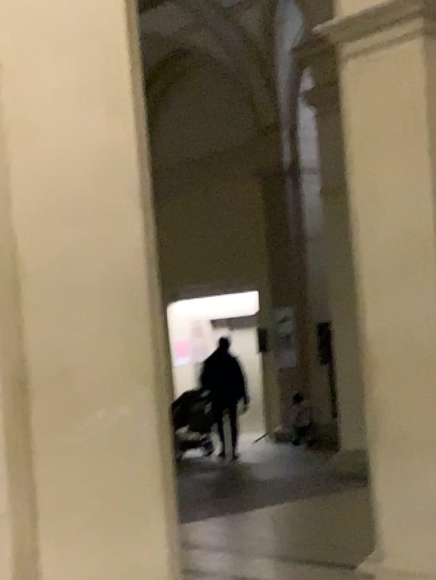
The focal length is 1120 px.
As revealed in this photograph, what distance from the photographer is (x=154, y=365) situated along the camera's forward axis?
13.4ft

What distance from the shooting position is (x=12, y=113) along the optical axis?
3866 millimetres

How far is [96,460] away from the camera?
12.9ft

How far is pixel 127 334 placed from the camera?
13.2 ft

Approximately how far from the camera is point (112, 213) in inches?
160

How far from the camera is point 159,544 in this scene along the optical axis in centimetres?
403
